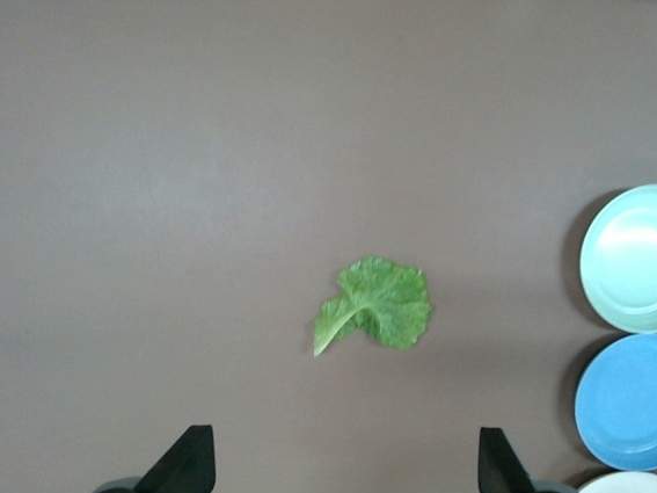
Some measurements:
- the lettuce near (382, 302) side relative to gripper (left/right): right
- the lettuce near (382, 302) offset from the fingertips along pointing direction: 43 cm
